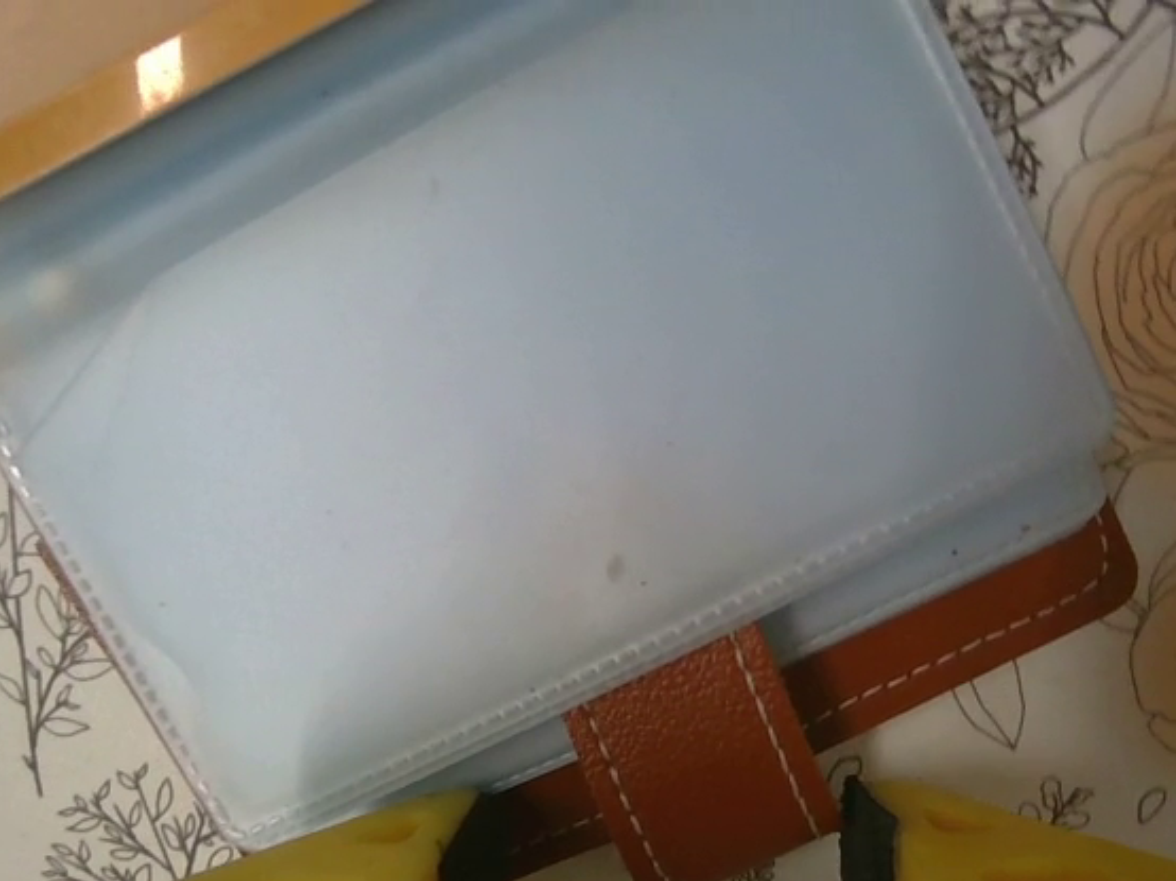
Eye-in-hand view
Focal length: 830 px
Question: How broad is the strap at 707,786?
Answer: 0.9 inches

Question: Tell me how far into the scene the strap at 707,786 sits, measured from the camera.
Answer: 3.3 inches

